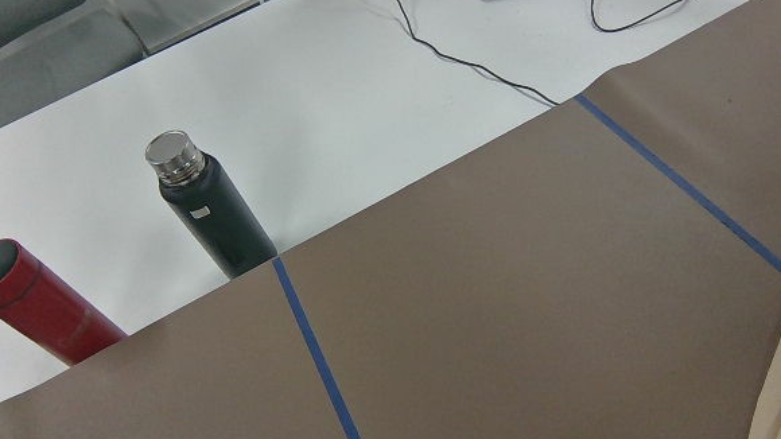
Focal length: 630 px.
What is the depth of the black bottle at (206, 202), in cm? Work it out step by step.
Physical size: about 6.6 cm
Opposite edges: (182, 219), (233, 185)
Size in the image = sqrt((233 - 182)^2 + (219 - 185)^2) = 61 px
Distance from the camera = focal length * physical size / size in the image = 630 * 6.6 / 61 = 68.2 cm
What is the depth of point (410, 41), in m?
1.058
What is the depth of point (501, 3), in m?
1.073
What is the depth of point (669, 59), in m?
0.751
